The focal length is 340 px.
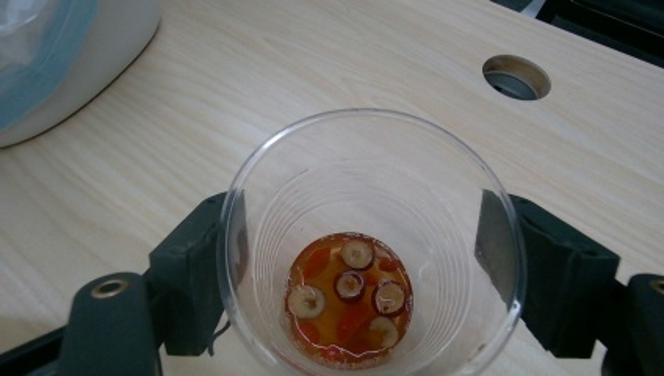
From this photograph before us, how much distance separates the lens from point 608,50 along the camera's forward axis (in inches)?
10.74

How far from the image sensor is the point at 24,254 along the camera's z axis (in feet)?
0.546

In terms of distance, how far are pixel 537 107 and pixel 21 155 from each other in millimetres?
327

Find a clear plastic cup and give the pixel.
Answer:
(368,180)

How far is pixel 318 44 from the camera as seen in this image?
10.22 inches

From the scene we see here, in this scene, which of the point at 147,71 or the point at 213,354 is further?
the point at 147,71

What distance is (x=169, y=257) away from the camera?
2.55 inches

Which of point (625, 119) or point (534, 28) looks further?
point (534, 28)

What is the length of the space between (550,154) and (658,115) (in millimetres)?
98

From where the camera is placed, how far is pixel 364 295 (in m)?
0.097

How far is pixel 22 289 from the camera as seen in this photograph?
158mm

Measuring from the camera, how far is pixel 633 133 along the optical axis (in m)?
0.226

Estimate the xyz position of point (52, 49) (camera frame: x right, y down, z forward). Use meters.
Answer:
(-0.138, -0.068, 0.167)

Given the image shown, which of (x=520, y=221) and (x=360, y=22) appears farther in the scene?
(x=360, y=22)

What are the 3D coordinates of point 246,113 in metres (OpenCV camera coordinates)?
(-0.055, -0.048, 0.220)

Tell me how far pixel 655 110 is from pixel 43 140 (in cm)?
40.3

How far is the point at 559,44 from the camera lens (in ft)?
0.901

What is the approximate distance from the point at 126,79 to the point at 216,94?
0.213 ft
